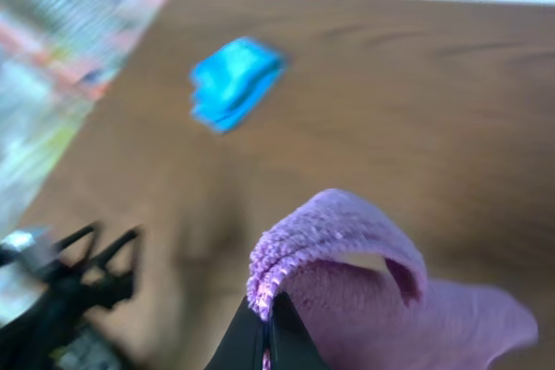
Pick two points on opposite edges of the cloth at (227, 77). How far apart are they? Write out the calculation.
True size ~ 12.3 cm
Edges: (207, 59), (256, 103)
Apparent size = sqrt((256 - 207)**2 + (103 - 59)**2) = 66 px
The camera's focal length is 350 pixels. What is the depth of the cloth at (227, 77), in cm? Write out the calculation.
Distance from the camera = focal length * true size / apparent size = 350 * 12.3 / 66 = 65.2 cm
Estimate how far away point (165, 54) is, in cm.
80.6
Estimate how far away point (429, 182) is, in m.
0.442
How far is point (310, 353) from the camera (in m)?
0.062
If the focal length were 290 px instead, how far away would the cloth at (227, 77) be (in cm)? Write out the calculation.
Distance from the camera = focal length * true size / apparent size = 290 * 12.3 / 66 = 54.0 cm
